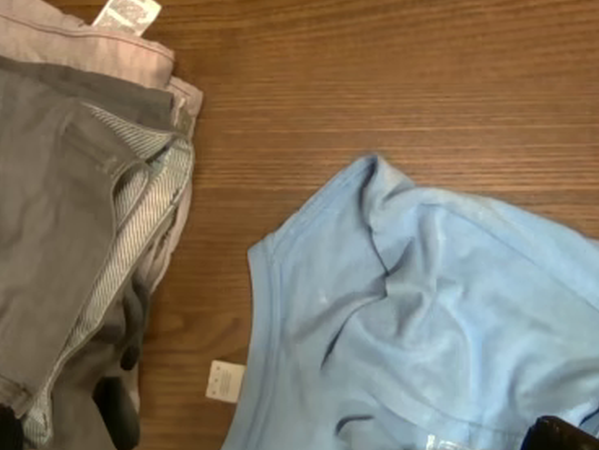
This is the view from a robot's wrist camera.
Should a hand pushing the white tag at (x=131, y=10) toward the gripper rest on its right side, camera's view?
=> No
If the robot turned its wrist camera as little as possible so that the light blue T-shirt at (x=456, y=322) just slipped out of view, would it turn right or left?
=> Left
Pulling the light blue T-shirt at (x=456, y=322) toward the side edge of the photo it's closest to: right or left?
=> Right
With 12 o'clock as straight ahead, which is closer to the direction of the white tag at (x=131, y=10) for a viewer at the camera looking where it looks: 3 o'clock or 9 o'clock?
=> 9 o'clock
